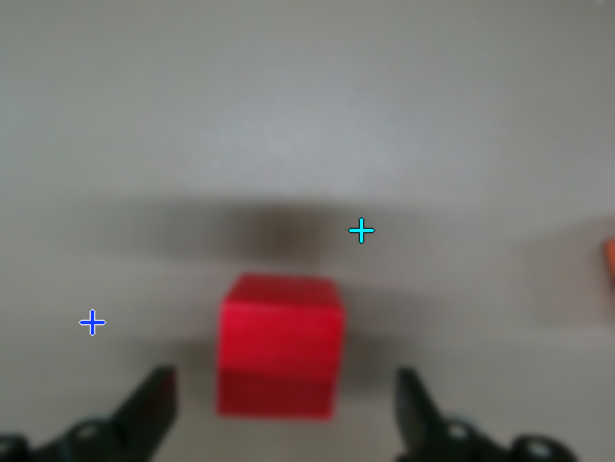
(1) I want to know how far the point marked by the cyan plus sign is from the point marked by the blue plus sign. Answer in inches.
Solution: Going straight from the point marked by the cyan plus sign to the point marked by the blue plus sign covers 5.5 in.
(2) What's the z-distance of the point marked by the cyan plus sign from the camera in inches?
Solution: The distance between the lens and the point marked by the cyan plus sign is 7.1 in.
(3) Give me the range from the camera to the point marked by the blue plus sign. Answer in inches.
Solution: The z-distance from the camera to the point marked by the blue plus sign is 7.2 in.
